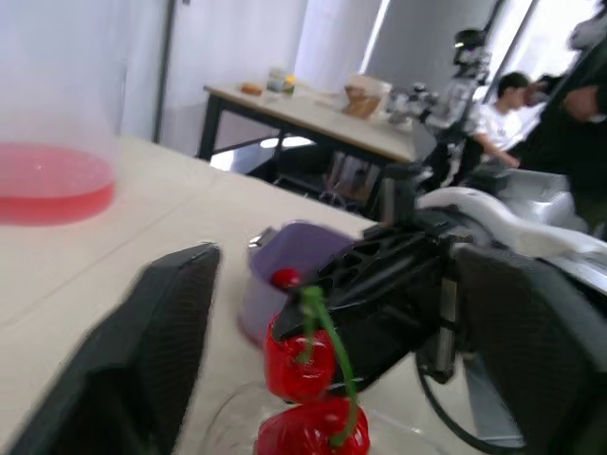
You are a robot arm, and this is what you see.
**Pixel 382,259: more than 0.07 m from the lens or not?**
Yes

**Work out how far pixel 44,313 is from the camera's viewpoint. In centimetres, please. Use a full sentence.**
The distance from the camera to pixel 44,313 is 30.4 cm.

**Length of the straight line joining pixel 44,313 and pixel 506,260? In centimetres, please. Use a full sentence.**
The direct distance between pixel 44,313 and pixel 506,260 works out to 34.7 cm.

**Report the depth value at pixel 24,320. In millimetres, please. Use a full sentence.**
Pixel 24,320 is at a depth of 292 mm.

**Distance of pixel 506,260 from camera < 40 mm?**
No

